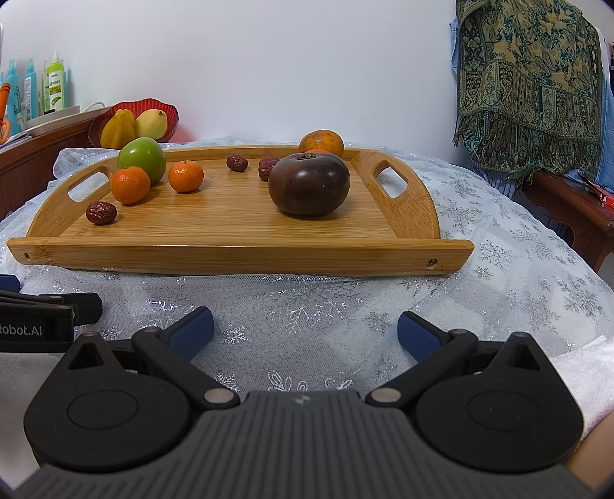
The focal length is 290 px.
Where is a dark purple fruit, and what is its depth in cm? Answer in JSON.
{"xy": [307, 184], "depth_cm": 20.3}
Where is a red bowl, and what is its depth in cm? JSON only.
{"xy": [139, 106], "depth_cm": 56.4}
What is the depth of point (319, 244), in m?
0.16
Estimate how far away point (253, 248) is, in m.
0.16
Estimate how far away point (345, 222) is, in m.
0.22
